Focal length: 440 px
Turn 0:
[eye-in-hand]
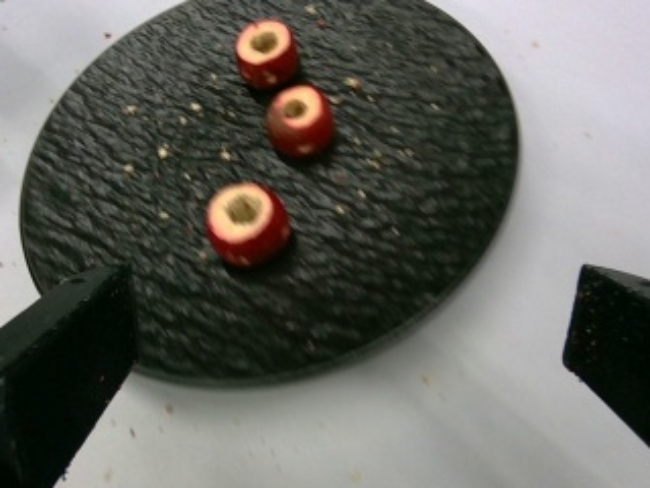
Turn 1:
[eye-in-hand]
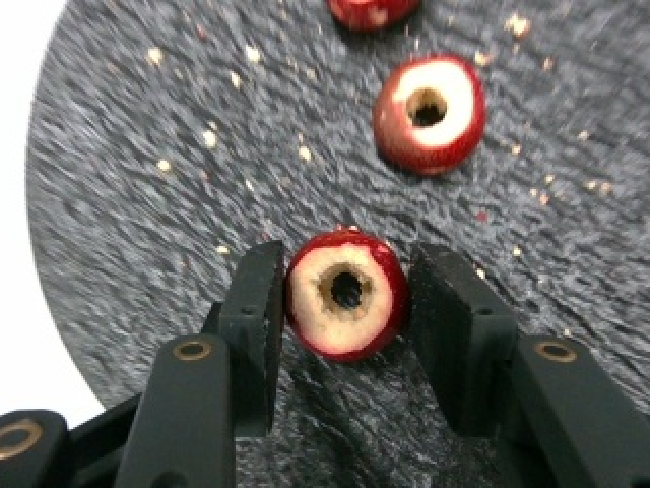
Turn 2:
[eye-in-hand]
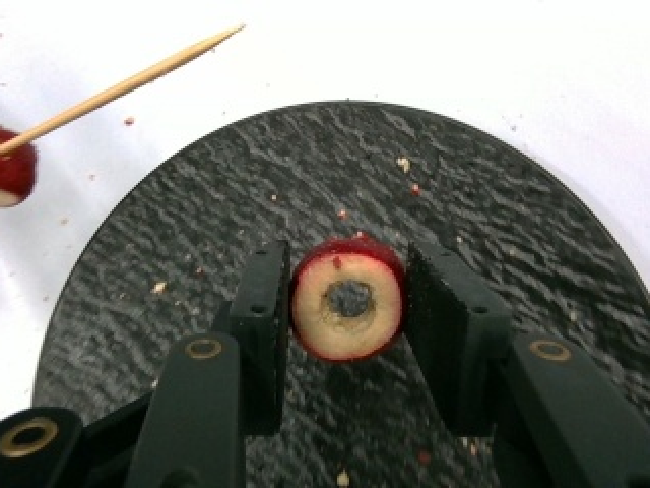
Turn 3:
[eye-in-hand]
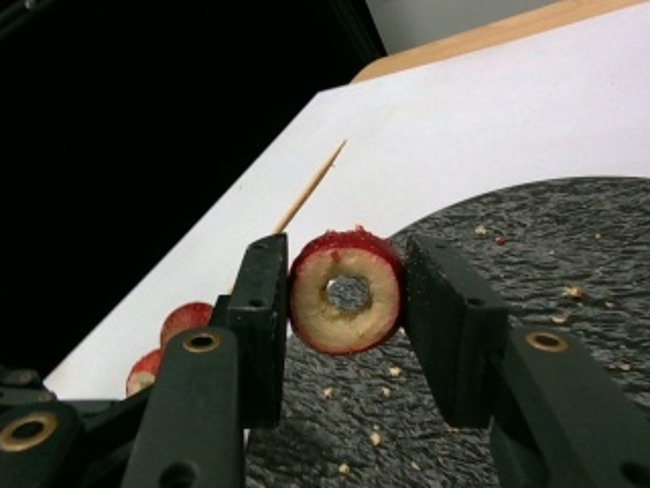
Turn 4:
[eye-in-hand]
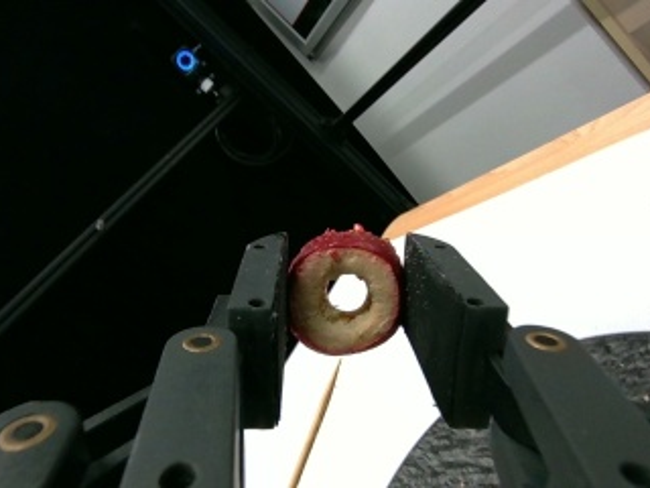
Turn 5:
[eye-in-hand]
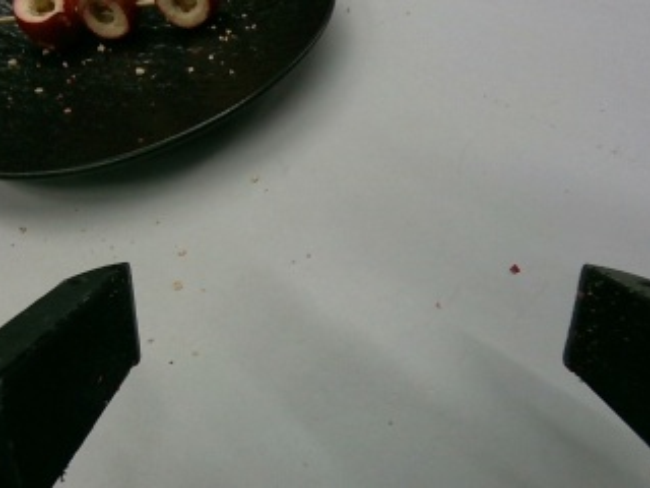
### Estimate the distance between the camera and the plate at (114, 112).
18.3 cm

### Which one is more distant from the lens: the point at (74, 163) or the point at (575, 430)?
the point at (74, 163)

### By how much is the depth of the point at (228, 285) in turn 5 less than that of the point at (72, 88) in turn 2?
7.6 cm

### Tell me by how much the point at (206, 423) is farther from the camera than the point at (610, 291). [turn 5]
4.0 cm

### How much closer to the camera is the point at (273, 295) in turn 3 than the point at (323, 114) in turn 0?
10.3 cm

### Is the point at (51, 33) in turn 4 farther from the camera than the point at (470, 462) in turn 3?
yep

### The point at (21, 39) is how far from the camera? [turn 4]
116.4 cm

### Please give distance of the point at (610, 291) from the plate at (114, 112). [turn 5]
18.5 cm

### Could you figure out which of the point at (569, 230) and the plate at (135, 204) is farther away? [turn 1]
the plate at (135, 204)

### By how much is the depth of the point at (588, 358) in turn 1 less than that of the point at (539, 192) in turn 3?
13.5 cm

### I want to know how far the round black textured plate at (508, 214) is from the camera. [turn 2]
15.2 cm

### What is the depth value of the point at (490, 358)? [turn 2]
7.2 cm

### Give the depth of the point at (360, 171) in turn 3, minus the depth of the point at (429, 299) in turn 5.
23.2 cm

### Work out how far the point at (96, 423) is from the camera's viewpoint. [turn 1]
6.2 cm

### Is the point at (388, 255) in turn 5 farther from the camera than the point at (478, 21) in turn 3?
nope

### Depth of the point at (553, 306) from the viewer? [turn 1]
11.4 cm

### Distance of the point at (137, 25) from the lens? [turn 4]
134.8 cm

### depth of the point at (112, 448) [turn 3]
6.2 cm

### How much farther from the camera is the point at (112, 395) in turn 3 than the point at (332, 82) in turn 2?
14.1 cm

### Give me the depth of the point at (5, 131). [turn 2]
12.3 cm

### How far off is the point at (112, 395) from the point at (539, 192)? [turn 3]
32.8 cm

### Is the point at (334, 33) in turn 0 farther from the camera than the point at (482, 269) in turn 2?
yep

